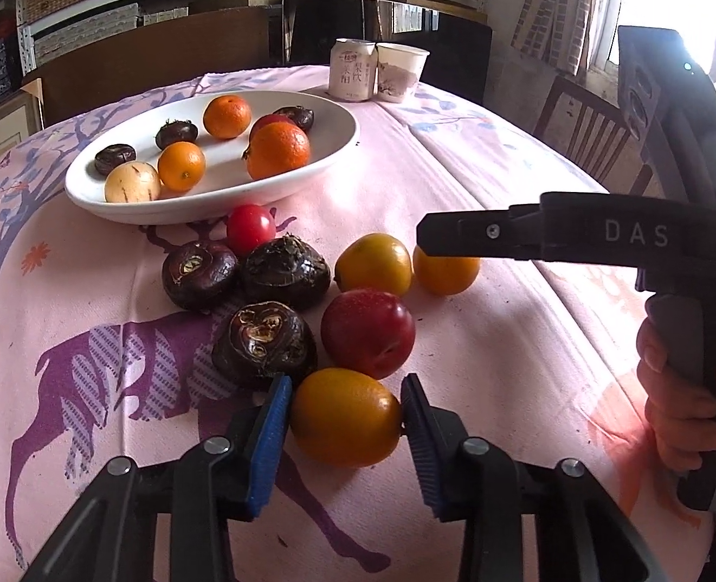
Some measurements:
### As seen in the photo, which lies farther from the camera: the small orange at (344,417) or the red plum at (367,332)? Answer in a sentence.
Of the small orange at (344,417) and the red plum at (367,332), the one farther from the camera is the red plum.

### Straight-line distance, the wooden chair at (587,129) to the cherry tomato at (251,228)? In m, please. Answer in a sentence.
The distance from the wooden chair at (587,129) to the cherry tomato at (251,228) is 0.907 m.

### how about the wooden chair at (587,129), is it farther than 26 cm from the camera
Yes.

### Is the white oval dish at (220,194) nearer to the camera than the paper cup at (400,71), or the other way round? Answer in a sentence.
For the paper cup at (400,71) versus the white oval dish at (220,194), closer to the camera is the white oval dish.

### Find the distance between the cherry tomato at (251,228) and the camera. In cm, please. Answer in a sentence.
From the lens, the cherry tomato at (251,228) is about 17.2 cm away.

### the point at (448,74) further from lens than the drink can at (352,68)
Yes.

